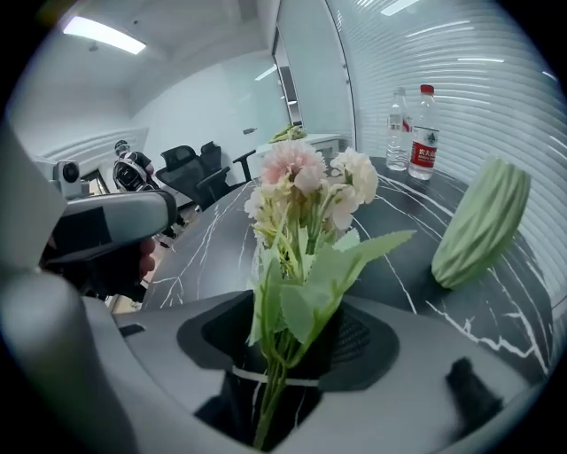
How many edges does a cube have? 12 edges
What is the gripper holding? The gripper appears to be holding a bunch of artificial-looking flowers by the stems.
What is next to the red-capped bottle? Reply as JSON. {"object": "red-capped bottle", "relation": "next to", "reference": "another clear plastic bottle"}
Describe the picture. A wrist or gripper camera shows pink and white flowers in front of a dark marble-patterned table with a green ribbed vase and two plastic bottles, in an office-like room with black chairs.
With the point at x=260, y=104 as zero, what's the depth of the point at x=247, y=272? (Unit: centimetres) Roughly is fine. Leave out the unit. -175
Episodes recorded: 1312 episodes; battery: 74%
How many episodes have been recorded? 1312 episodes have been recorded.
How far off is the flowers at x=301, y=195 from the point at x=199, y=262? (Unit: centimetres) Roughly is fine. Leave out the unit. 20
